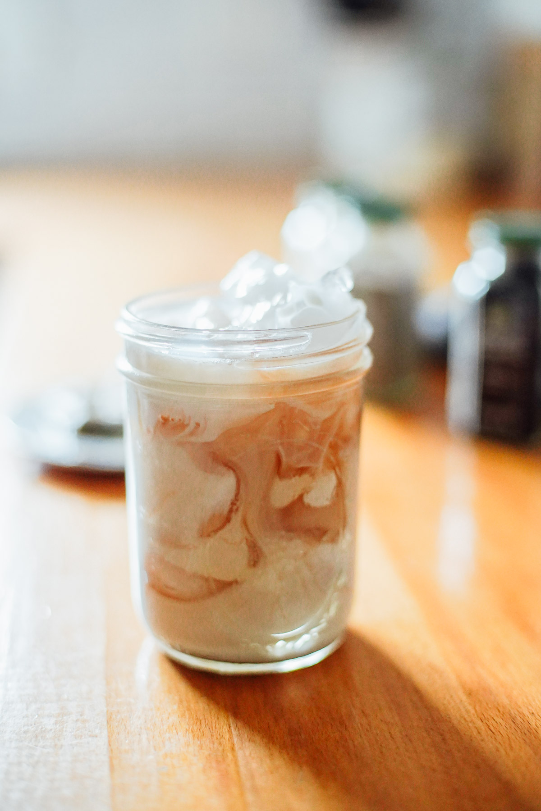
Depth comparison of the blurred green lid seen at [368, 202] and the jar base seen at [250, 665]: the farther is the blurred green lid.
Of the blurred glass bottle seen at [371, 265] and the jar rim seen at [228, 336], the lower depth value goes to the jar rim.
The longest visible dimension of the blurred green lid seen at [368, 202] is 4.3 cm.
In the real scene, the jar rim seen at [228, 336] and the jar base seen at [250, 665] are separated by 10.1 cm, point to point.
